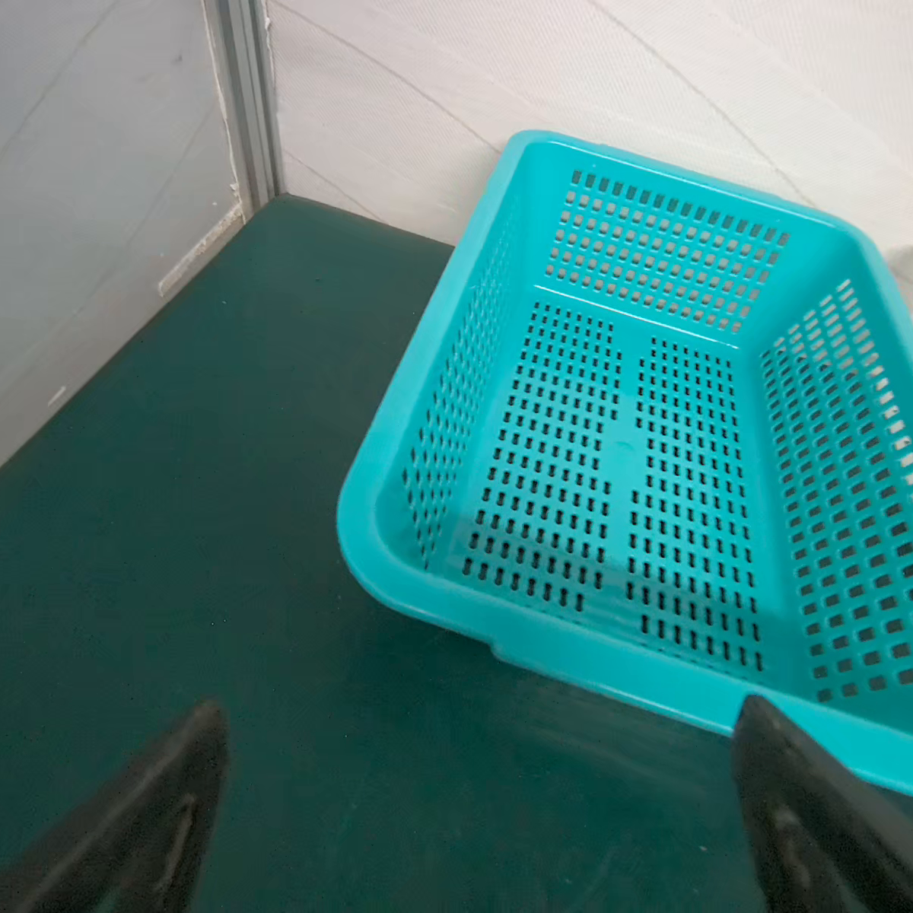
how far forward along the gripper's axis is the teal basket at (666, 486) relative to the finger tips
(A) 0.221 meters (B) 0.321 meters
A
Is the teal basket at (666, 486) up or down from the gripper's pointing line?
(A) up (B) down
B
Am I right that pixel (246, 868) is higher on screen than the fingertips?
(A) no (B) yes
A
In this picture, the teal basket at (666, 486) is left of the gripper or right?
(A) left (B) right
B
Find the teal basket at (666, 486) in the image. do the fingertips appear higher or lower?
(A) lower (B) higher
A
